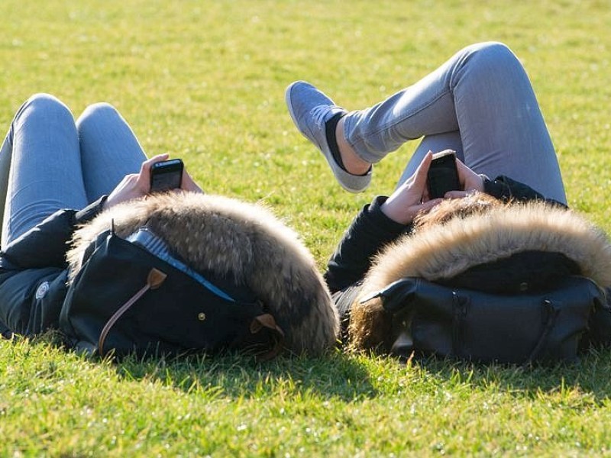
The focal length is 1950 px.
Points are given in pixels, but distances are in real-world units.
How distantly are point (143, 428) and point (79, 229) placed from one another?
72.4 inches

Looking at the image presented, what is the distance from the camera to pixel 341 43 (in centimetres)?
2698

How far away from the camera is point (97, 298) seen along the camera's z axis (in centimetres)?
651

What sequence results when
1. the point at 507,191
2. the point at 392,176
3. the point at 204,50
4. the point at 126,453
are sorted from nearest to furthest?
the point at 126,453 < the point at 507,191 < the point at 392,176 < the point at 204,50

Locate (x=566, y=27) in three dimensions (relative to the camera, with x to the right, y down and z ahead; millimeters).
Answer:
(4060, -3132, 30416)

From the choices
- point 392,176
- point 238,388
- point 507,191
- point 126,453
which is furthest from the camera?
point 392,176

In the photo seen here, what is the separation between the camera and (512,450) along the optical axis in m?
5.53

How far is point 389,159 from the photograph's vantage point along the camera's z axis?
1563 centimetres

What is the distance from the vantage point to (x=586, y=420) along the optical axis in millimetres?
5994

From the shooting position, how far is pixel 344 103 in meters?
20.1

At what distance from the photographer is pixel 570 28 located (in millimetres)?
30328

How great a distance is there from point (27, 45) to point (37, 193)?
1740cm

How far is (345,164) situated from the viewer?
32.2 feet

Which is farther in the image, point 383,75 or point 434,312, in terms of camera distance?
point 383,75

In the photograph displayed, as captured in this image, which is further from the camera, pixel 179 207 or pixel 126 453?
pixel 179 207

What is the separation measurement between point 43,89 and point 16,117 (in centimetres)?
1156

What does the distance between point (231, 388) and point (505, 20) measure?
25.2m

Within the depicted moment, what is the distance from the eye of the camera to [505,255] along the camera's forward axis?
21.9 feet

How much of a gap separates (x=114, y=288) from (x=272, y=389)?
0.64m

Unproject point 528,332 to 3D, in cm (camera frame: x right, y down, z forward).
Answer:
(77, 36, 677)

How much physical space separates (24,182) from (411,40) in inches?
765

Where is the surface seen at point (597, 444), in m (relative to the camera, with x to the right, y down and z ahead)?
(0.85, 0.62, 5.66)
